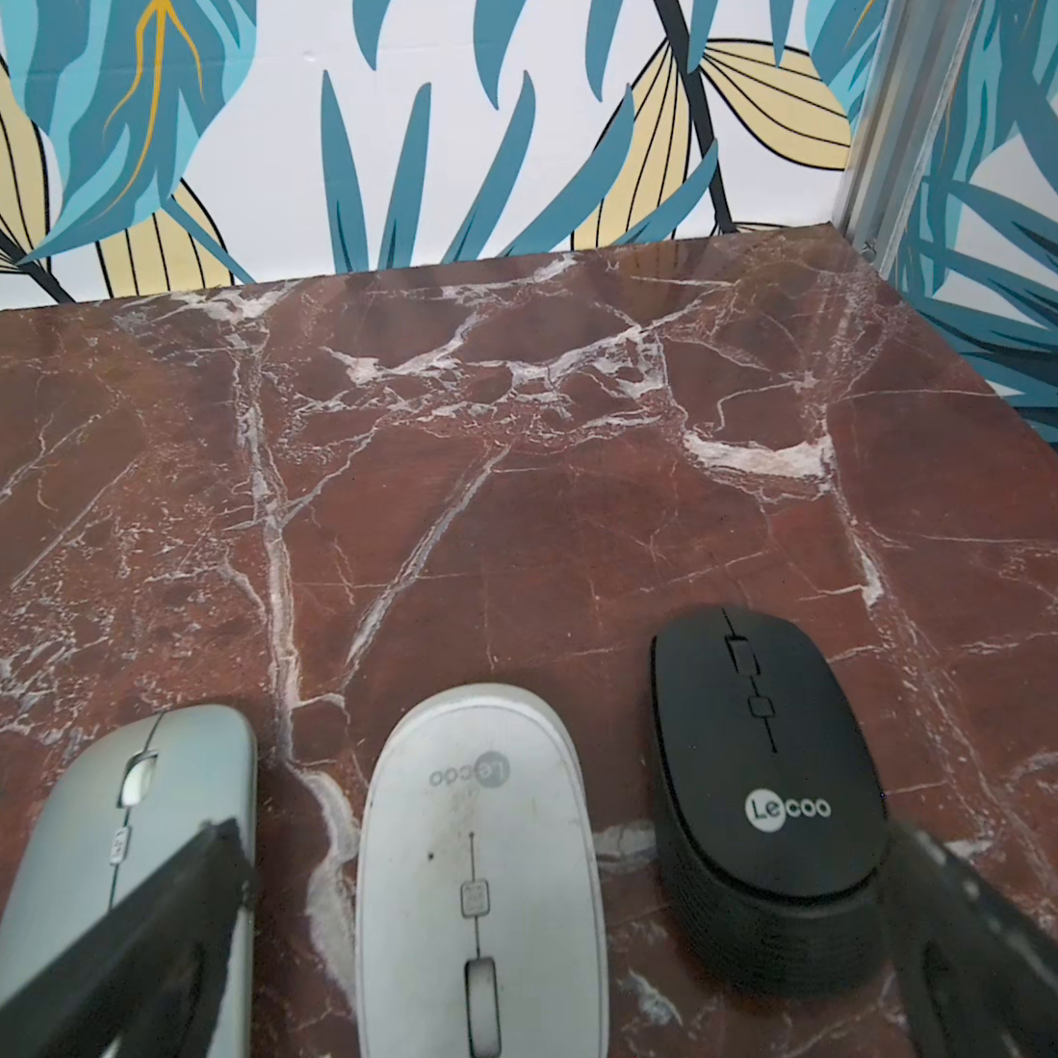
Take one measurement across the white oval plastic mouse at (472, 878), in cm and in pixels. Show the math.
Real span ≈ 5.8 cm
Endpoints: (357, 878), (597, 878)
Apparent span = 597 - 357 = 240 px
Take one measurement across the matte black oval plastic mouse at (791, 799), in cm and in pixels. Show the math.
Real span ≈ 5.7 cm
Endpoints: (657, 802), (884, 798)
Apparent span = sqrt((884 - 657)^2 + (802 - 798)^2) = 227 px
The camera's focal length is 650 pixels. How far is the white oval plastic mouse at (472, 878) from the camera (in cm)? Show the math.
Depth = focal length * real span / apparent span = 650 * 5.8 / 240 = 15.7 cm
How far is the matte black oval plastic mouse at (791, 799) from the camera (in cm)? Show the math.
Depth = focal length * real span / apparent span = 650 * 5.7 / 227 = 16.3 cm
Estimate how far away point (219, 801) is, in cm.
17.2
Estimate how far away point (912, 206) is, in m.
0.434
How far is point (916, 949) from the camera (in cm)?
8.6
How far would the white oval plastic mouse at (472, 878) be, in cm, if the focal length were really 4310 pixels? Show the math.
Depth = focal length * real span / apparent span = 4310 * 5.8 / 240 = 104.2 cm
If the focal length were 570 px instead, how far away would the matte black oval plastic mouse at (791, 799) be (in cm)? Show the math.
Depth = focal length * real span / apparent span = 570 * 5.7 / 227 = 14.3 cm
